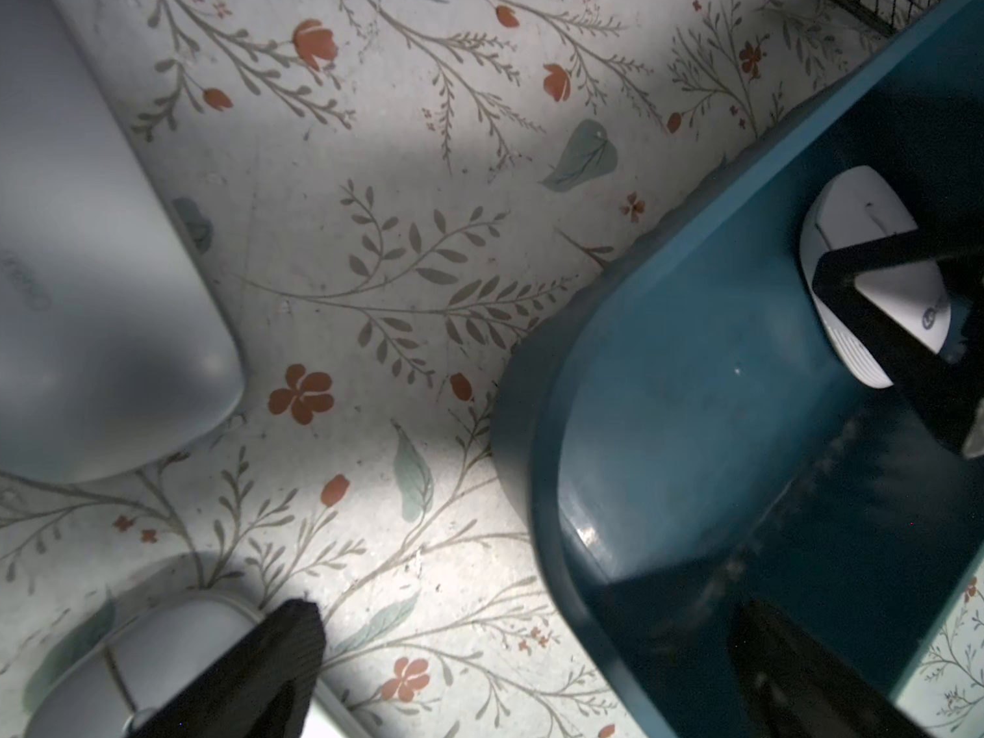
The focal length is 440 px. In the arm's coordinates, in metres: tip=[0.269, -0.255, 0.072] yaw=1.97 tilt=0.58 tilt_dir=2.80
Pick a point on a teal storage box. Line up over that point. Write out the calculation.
Teal storage box: at (708, 421)
Where the gripper would land: (450, 522)
Error right in the picture ≈ 0.108 m
Error up in the picture ≈ 0.026 m
Picture right, in the arm's axes = (cos(yaw), sin(yaw)) = (cos(1.97), sin(1.97)) = (-0.389, 0.921)
Picture up, in the arm's axes = (-sin(yaw), cos(yaw)) = (-0.921, -0.389)
Move = error right · picture right + error up · picture up = 0.108 · (-0.389, 0.921) + 0.026 · (-0.921, -0.389) = (-0.066, 0.089) m
New position = tip + move = (0.269, -0.255) + (-0.066, 0.089) = (0.203, -0.166) m
Length of the move = √((-0.066)² + 0.089²) = 0.111 m
Lined up to begin with (within 0.02 m)? 0.111 ≥ 0.02, so no
